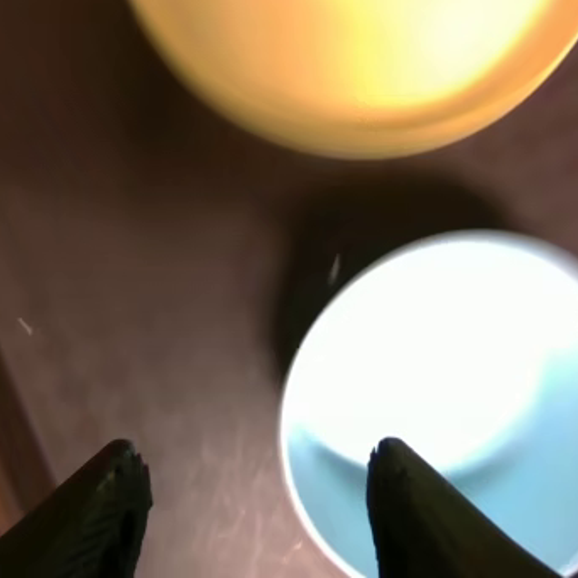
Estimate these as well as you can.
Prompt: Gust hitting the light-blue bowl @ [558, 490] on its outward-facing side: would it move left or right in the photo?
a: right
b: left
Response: b

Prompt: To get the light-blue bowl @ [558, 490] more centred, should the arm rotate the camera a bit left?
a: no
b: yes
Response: a

